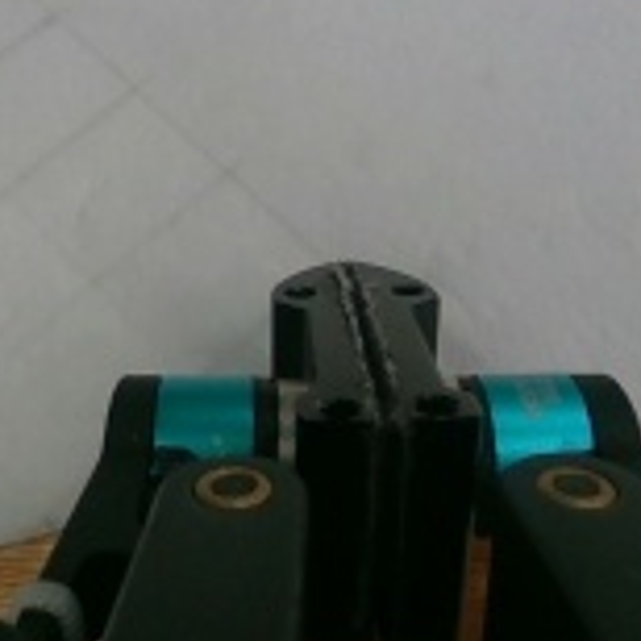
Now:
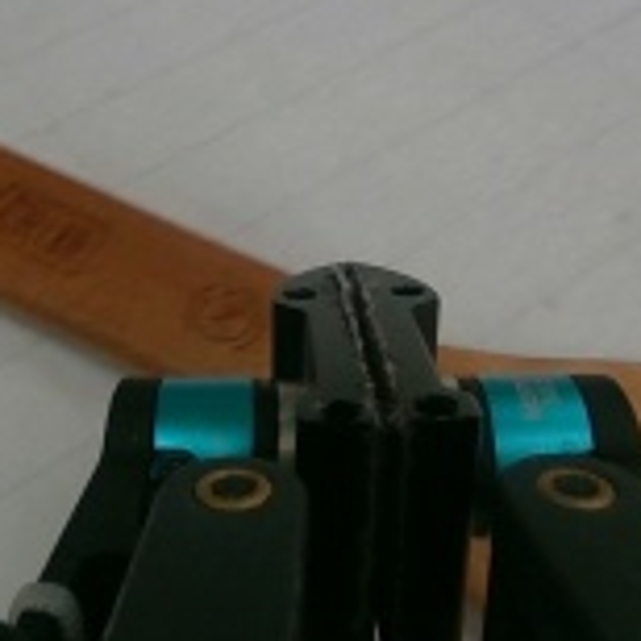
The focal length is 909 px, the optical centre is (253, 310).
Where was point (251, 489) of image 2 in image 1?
on the gripper
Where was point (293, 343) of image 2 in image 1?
on the gripper
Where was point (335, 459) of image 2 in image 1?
on the gripper
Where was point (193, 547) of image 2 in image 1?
on the gripper
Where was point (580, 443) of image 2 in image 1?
on the gripper
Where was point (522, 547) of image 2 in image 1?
on the gripper
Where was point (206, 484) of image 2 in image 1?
on the gripper
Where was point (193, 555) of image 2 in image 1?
on the gripper
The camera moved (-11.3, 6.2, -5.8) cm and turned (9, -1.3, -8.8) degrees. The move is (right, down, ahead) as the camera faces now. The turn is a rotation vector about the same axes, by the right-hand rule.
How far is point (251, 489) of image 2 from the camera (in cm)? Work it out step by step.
In image 1: it moves with the camera, so can't triangulate
Depth: about 6.9 cm
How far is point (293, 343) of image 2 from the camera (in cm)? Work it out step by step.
In image 1: it moves with the camera, so can't triangulate
Depth: about 9.0 cm
